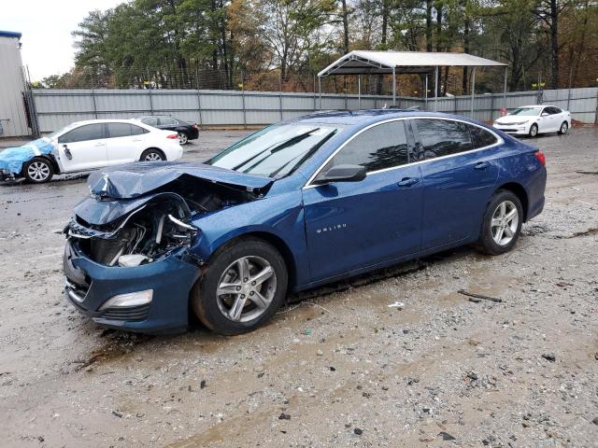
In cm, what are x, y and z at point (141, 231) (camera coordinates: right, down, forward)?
(-119, 6, 375)

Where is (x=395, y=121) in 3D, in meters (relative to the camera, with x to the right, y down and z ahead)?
(0.92, -0.97, 4.71)

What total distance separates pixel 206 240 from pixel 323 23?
38.3 metres

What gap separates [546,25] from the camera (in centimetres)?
4134

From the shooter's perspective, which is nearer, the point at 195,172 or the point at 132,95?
the point at 195,172

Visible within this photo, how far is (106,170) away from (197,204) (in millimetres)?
1096

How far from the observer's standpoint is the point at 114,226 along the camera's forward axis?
3631 mm

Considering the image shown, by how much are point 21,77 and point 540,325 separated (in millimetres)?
29462

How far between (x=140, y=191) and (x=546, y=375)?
303 centimetres

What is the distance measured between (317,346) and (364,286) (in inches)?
48.9

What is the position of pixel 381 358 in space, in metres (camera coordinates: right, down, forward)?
(0.57, 0.94, 3.46)

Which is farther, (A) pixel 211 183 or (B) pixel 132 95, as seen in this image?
(B) pixel 132 95

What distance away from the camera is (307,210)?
155 inches

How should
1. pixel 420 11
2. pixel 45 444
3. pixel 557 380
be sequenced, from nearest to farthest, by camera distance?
pixel 45 444
pixel 557 380
pixel 420 11

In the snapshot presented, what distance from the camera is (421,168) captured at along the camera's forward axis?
4.68 meters

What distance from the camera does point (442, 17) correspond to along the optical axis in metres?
37.7

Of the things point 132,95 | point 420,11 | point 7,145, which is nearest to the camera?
point 7,145

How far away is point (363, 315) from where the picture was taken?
13.5 ft

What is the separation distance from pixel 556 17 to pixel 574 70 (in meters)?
12.1

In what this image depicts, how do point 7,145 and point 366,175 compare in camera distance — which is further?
point 7,145

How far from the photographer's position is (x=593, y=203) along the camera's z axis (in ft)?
26.4

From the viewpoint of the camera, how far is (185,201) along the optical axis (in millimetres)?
3750

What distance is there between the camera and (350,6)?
1533 inches
